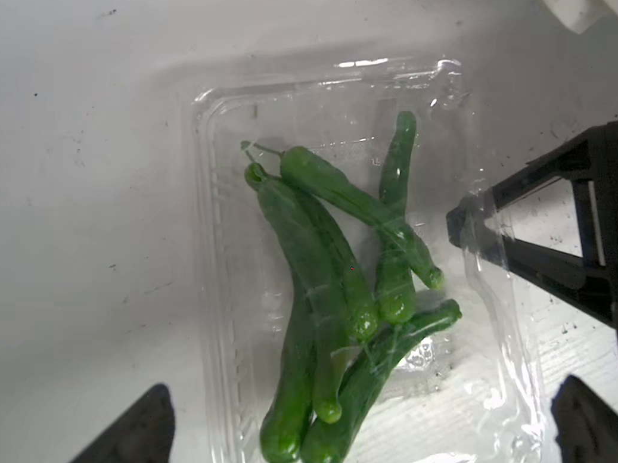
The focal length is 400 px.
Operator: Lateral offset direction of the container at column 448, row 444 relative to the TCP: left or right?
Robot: right
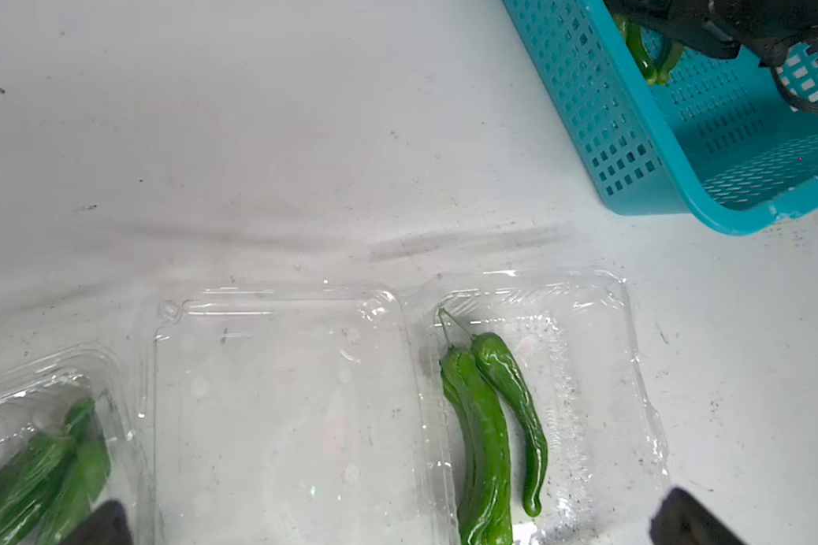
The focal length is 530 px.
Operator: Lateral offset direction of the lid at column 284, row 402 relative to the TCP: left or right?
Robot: left
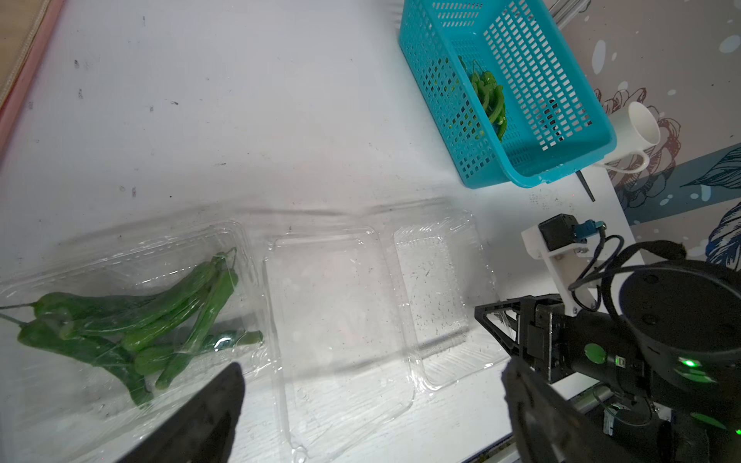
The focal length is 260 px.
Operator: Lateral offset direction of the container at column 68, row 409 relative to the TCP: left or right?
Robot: left
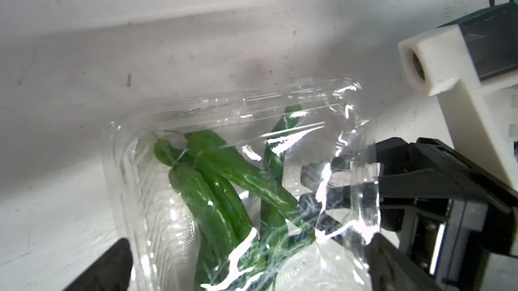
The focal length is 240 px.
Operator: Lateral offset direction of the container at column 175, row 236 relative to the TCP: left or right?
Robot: left
